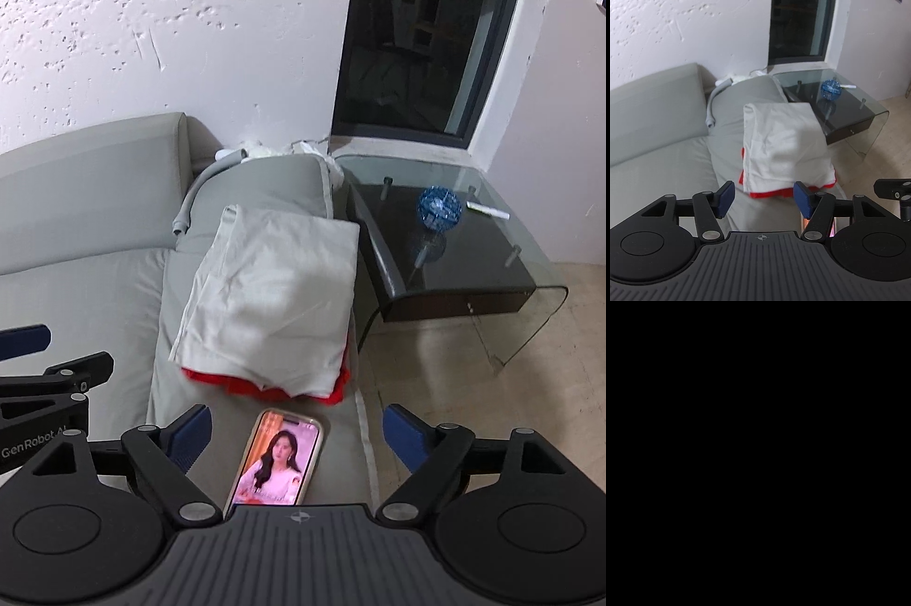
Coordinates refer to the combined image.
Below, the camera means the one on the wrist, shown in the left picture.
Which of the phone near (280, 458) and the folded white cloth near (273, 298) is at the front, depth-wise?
phone
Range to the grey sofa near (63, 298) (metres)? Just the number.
0.587
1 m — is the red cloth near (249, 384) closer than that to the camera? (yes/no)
Yes
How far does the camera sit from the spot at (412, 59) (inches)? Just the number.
29.6
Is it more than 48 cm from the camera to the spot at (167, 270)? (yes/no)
Yes
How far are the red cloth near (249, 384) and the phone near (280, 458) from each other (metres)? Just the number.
0.102
